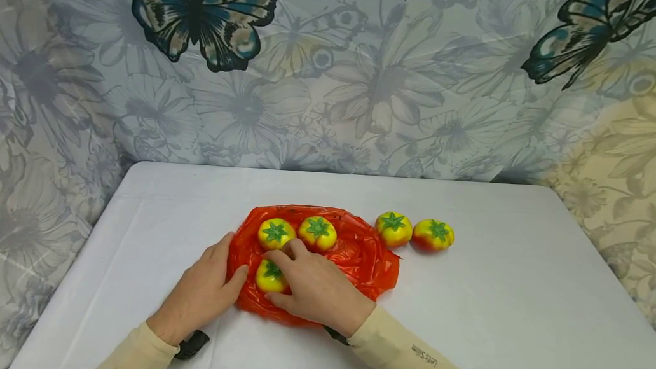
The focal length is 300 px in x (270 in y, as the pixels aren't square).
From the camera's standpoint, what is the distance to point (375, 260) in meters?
0.513

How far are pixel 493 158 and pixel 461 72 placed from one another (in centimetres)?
28.9

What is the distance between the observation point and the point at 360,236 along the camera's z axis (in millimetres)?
565

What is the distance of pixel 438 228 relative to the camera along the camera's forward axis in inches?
22.27

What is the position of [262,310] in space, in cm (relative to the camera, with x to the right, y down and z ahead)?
(-10.0, 21.3, 44.2)

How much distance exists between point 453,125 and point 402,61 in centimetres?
18.5

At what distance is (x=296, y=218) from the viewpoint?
0.579 m

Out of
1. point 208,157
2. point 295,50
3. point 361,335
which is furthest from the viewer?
point 208,157

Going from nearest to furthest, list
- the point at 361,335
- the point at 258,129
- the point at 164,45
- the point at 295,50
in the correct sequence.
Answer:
the point at 361,335 → the point at 164,45 → the point at 295,50 → the point at 258,129

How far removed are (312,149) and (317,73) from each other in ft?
0.658

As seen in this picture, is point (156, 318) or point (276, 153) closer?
point (156, 318)

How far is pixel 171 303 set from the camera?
1.209 feet

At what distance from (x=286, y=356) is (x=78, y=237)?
0.411 meters

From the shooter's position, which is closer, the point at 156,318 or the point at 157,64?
the point at 156,318

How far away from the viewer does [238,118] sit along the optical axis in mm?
572

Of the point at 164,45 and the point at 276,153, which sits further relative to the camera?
the point at 276,153

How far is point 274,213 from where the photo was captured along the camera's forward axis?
57.2 cm

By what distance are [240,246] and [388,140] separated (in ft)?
1.263

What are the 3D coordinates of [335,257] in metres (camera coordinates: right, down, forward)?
(0.013, 0.150, 0.555)

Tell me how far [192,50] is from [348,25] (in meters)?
0.244

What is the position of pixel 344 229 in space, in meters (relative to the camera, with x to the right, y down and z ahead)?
(0.032, 0.097, 0.584)

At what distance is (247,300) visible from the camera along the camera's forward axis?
0.444 meters

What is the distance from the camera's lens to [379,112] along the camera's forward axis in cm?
59.3
